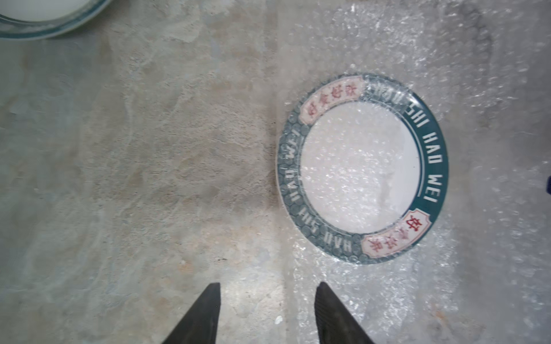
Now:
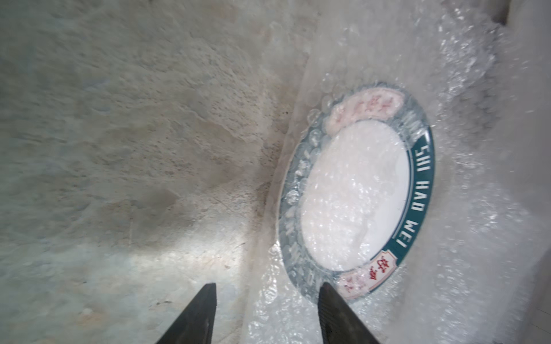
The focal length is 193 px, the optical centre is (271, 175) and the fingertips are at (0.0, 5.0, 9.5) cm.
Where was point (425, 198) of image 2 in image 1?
[440, 148]
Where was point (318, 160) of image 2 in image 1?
[306, 143]
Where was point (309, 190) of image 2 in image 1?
[306, 166]
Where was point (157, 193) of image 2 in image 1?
[208, 188]
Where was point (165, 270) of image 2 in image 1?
[219, 236]
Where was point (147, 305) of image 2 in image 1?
[212, 261]
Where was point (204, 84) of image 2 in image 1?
[221, 124]
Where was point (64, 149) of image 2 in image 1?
[166, 174]
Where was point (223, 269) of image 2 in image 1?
[256, 235]
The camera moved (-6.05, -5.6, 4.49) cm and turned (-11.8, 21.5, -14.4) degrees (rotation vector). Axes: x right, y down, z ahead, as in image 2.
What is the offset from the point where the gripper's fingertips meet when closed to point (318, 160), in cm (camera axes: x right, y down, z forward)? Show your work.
Same point in image 1: (306, 143)
Lens distortion: small
Without the rotation = (306, 143) rotated by (11.8, -21.5, 14.4) degrees = (246, 101)
Parallax in x = 246 - 318 = -72 px
Pixels from centre = 246 - 271 = -25 px
Depth = (focal length * move right - pixels from centre * move ahead) / parallax = (193 * (-6.05) - (-25) * 4.49) / (-72) = (-1167.65 - (-112.25)) / (-72) = -1055.4 / (-72) = 14.7 cm
Right of the camera = (x - centre x) * depth / focal length = (318 - 271) * 14.7 / 193 = 3.6 cm
Down from the camera = (y - centre y) * depth / focal length = (160 - 175) * 14.7 / 193 = -1.1 cm
From the fingertips = (right, down, depth) - fingertips = (3.6, -1.1, 14.7) - (0.0, 5.0, 9.5) = (3.6, -6.1, 5.2) cm
Would the fingertips close on that exact spot? no
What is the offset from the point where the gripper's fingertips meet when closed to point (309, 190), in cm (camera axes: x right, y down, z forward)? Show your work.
Same point in image 1: (306, 166)
Lens distortion: small
Without the rotation = (306, 166) rotated by (11.8, -21.5, 14.4) degrees = (240, 125)
Parallax in x = 240 - 309 = -69 px
Pixels from centre = 240 - 271 = -31 px
Depth = (focal length * move right - pixels from centre * move ahead) / parallax = (193 * (-6.05) - (-31) * 4.49) / (-69) = (-1167.65 - (-139.19)) / (-69) = -1028.46 / (-69) = 14.9 cm
Right of the camera = (x - centre x) * depth / focal length = (309 - 271) * 14.9 / 193 = 2.9 cm
Down from the camera = (y - centre y) * depth / focal length = (190 - 175) * 14.9 / 193 = 1.2 cm
From the fingertips = (right, down, depth) - fingertips = (2.9, 1.2, 14.9) - (0.0, 5.0, 9.5) = (2.9, -3.8, 5.4) cm
Would the fingertips close on that exact spot? no
